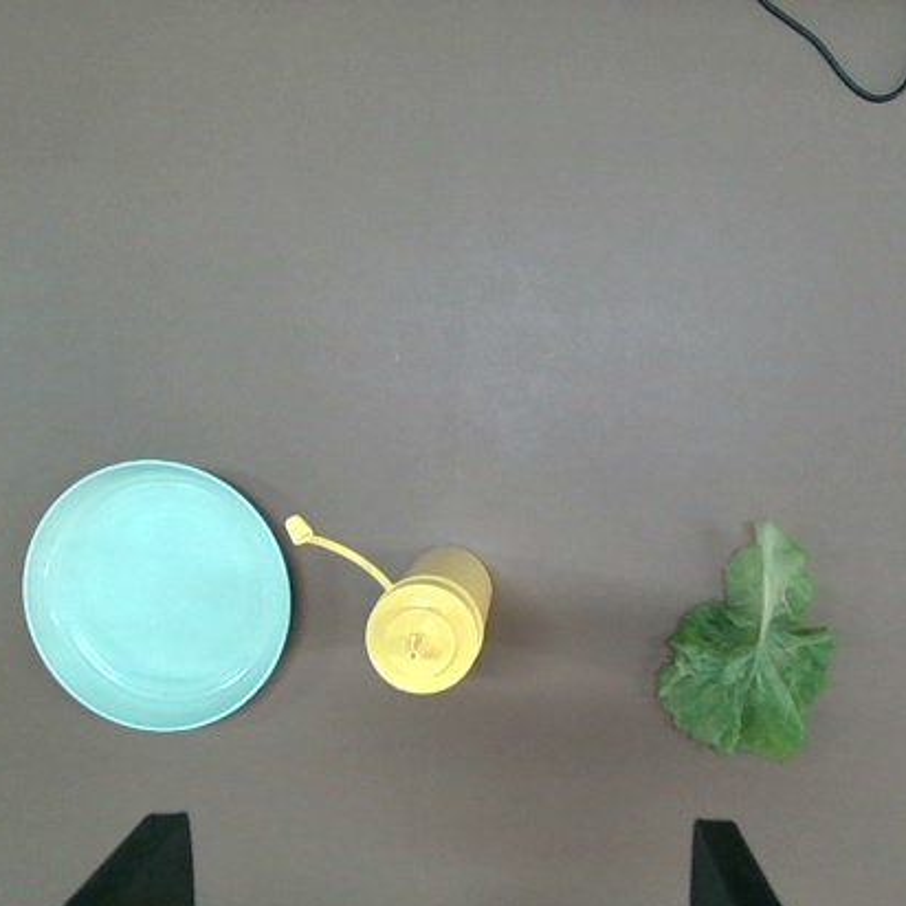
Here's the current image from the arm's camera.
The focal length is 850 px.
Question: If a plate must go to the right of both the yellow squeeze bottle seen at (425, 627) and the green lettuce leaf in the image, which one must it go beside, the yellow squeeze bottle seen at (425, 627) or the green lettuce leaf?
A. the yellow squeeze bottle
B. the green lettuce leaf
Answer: B.

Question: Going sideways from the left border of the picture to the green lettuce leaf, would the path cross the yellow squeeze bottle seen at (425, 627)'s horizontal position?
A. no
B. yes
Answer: B.

